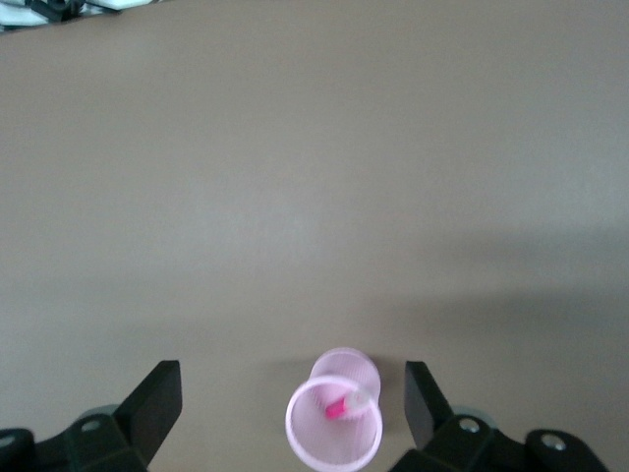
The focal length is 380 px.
lens-to-cup at (334,433) distance: 0.408 m
point (283,164) observed depth: 0.452 m
point (53,97) z distance from camera: 0.507 m
point (261,351) z-depth: 0.462 m
